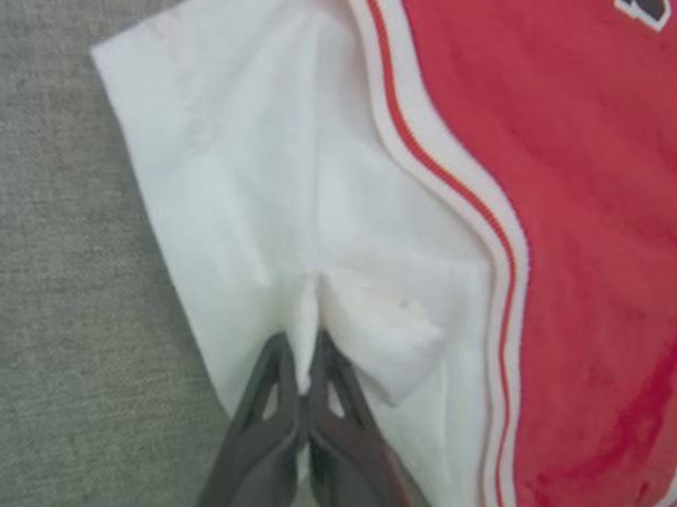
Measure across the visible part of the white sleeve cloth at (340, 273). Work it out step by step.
Physical span: about 6.6 cm
Edges: (202, 350), (452, 212)
Span in pixels = sqrt((452 - 202)^2 + (350 - 212)^2) = 286 px
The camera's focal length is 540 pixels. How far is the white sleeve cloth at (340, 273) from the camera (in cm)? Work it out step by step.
Depth = focal length * physical span / span in pixels = 540 * 6.6 / 286 = 12.5 cm
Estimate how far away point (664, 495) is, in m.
0.148
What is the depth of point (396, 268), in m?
0.122
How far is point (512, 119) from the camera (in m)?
0.136
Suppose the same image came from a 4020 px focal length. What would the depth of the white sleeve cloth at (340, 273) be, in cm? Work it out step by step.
Depth = focal length * physical span / span in pixels = 4020 * 6.6 / 286 = 92.8 cm
